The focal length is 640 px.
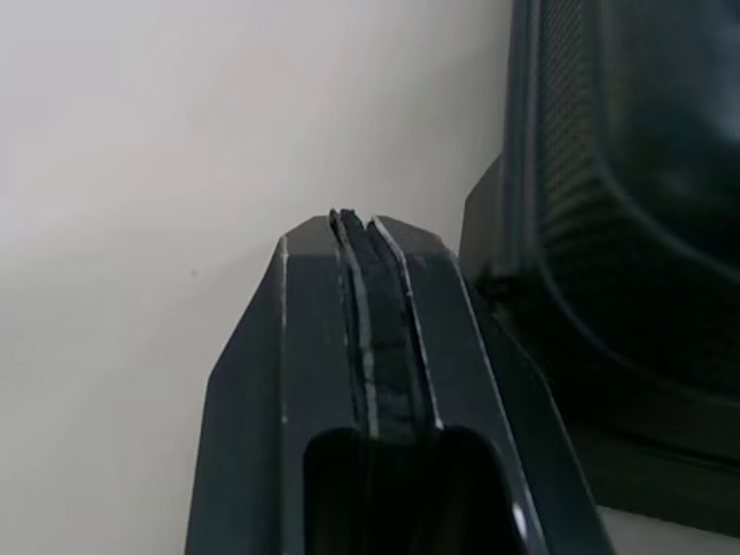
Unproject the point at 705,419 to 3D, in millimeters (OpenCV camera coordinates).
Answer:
(35, 15, 68)

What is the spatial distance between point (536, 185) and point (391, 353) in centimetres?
2.7

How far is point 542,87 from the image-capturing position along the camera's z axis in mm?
82

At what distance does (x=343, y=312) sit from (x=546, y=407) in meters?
0.021

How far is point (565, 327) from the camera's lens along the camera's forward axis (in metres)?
0.068

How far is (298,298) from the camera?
6.4 cm

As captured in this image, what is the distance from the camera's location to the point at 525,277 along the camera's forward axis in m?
0.068

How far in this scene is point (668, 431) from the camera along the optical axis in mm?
70

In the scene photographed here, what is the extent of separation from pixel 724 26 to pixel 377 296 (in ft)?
0.143

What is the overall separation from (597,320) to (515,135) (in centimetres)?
2.9

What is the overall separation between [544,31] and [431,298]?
0.047m

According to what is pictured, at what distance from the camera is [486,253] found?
0.247 ft

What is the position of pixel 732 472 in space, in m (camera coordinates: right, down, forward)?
(0.040, 0.022, 0.073)

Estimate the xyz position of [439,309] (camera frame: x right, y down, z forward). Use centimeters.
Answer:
(0.7, 0.3, 6.5)

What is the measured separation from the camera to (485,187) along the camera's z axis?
0.094 m

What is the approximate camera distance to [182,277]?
4.25 inches

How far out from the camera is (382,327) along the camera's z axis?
6.4 centimetres
